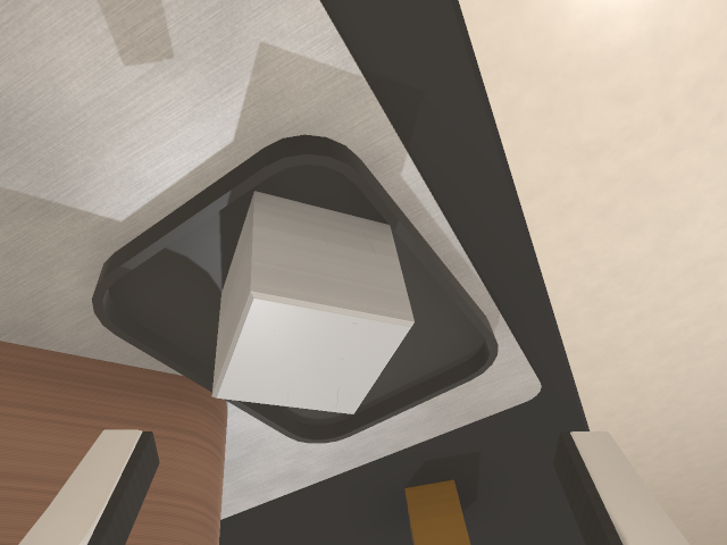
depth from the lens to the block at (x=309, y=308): 13.2 cm
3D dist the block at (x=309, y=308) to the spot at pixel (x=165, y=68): 6.9 cm
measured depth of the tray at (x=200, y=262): 17.4 cm
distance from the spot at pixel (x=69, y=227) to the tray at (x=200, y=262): 3.9 cm
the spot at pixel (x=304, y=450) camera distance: 26.6 cm
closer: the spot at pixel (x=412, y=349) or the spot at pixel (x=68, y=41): the spot at pixel (x=68, y=41)
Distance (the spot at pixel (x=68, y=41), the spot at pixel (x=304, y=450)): 20.1 cm
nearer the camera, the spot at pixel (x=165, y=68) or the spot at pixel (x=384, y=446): the spot at pixel (x=165, y=68)
